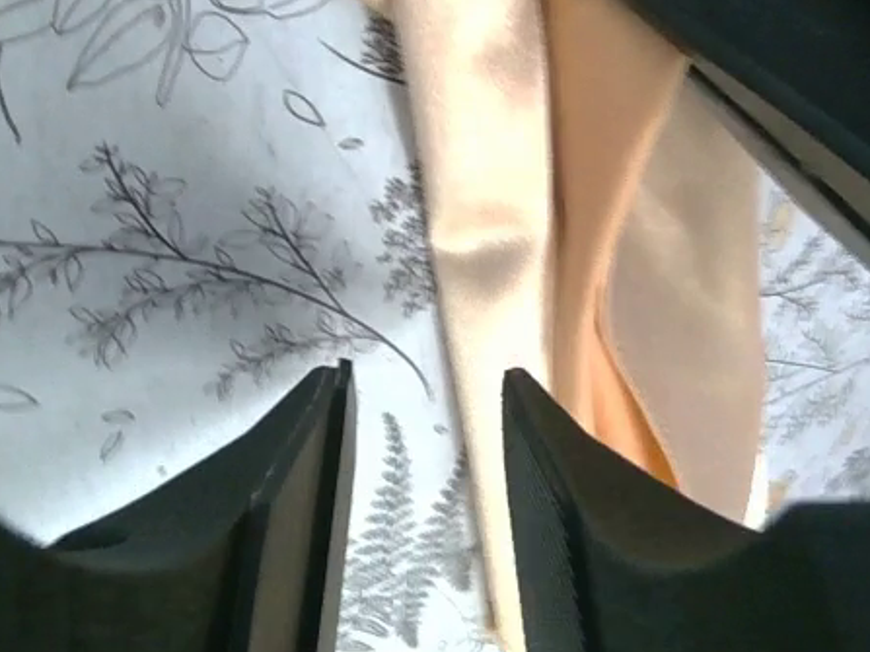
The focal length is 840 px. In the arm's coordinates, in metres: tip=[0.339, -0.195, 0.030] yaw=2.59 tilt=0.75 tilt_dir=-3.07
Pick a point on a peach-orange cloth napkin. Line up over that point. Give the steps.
Peach-orange cloth napkin: pixel (542, 74)
Going straight down, the gripper lands at: (367, 333)
Error right in the picture: about 0.030 m
Error up in the picture: about 0.048 m
Picture right, in the arm's axes = (cos(yaw), sin(yaw)) = (cos(2.59), sin(2.59)) = (-0.852, 0.524)
Picture up, in the arm's axes = (-sin(yaw), cos(yaw)) = (-0.524, -0.852)
Move = error right * picture right + error up * picture up = 0.030 * (-0.852, 0.524) + 0.048 * (-0.524, -0.852) = (-0.051, -0.025) m
Target = tip + move = (0.339, -0.195) + (-0.051, -0.025) = (0.288, -0.220) m
Length of the move = sqrt((-0.051)^2 + (-0.025)^2) = 0.057 m
Lined up before moving (within 0.02 m)? 0.057 >= 0.02, so no
